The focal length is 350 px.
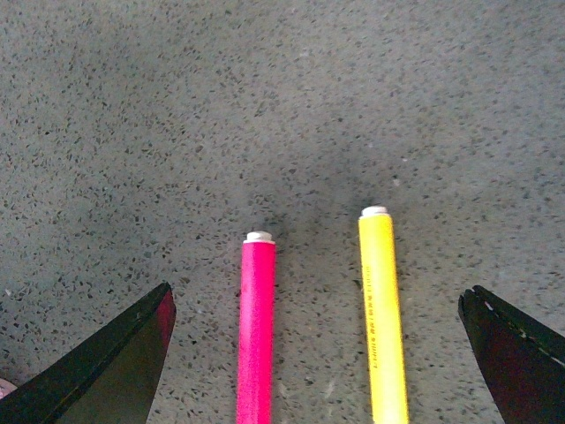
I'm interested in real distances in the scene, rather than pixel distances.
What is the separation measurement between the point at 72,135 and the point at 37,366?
122 millimetres

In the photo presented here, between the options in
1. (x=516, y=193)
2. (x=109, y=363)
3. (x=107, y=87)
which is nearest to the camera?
(x=109, y=363)

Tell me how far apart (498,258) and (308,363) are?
4.10 inches

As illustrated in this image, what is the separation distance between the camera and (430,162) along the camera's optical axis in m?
0.180

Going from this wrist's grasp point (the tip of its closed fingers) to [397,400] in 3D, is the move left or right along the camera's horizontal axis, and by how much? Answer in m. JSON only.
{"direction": "right", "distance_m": 0.042}

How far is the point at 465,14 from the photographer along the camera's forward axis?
7.77 inches

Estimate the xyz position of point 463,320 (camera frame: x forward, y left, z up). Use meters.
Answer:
(0.100, -0.051, -0.030)

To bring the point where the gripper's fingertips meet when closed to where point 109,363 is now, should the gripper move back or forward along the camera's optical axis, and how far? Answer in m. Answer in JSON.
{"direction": "back", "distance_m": 0.030}

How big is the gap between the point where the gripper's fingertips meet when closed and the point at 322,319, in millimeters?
73

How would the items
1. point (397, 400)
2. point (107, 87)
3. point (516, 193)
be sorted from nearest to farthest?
1. point (397, 400)
2. point (516, 193)
3. point (107, 87)

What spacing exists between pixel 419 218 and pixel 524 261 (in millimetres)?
53

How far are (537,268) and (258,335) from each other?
0.136 m

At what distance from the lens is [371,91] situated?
0.626 feet

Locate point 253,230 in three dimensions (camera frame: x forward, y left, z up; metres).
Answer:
(0.178, 0.015, -0.007)

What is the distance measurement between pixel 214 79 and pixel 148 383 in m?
0.163

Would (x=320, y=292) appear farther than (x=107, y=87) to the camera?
No

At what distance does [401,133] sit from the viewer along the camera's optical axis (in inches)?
7.26

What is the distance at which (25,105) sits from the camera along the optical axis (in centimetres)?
20.3

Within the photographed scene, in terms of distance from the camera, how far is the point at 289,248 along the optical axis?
17.5 cm

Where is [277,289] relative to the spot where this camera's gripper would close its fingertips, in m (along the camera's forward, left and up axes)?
(0.072, 0.010, -0.013)

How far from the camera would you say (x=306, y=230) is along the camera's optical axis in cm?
17.7

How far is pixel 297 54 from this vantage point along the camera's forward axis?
199 mm

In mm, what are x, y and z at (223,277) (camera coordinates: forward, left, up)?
(175, 29, -31)

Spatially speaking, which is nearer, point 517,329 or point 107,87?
point 517,329

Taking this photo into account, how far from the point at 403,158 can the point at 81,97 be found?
0.184 meters

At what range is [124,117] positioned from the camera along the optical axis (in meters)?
0.197

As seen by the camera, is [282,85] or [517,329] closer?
[517,329]
